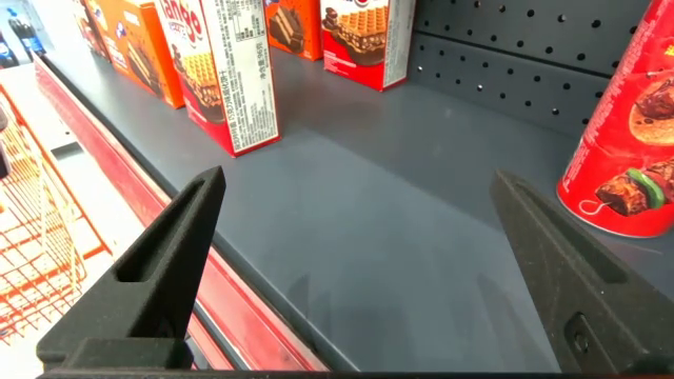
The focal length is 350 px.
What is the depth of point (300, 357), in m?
0.183
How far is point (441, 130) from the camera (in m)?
0.350
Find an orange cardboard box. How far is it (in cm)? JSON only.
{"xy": [127, 19], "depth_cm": 34.7}
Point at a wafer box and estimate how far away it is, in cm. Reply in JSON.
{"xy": [365, 25], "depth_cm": 39.3}
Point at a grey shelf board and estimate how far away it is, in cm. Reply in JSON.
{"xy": [361, 236], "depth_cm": 24.8}
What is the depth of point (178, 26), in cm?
27.4
